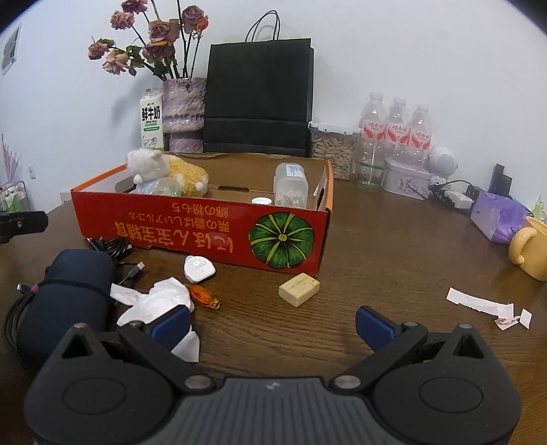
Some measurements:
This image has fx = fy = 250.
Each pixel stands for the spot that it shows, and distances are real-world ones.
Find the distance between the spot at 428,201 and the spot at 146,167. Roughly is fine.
565 millimetres
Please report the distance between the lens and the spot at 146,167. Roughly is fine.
310 millimetres
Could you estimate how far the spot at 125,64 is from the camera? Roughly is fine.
438 millimetres
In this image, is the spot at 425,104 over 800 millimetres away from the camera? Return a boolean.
False
